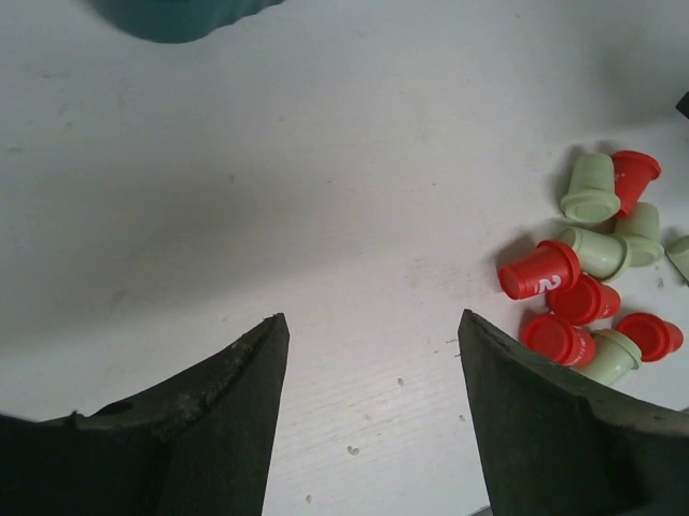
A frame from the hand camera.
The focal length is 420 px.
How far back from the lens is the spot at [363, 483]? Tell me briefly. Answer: Looks like 0.255 m.
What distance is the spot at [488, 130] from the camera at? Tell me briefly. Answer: The depth is 0.292 m.
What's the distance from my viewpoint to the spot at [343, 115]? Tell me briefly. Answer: 0.256 m.
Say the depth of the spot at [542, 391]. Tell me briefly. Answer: 0.082 m or so.
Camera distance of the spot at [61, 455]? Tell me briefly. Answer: Close to 0.043 m.
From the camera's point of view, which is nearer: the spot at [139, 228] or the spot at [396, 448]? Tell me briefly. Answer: The spot at [139, 228] sits closer.
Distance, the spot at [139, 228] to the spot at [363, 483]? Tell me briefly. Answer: About 0.196 m.
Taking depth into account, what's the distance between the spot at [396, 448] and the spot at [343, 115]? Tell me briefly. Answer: About 0.209 m apart.
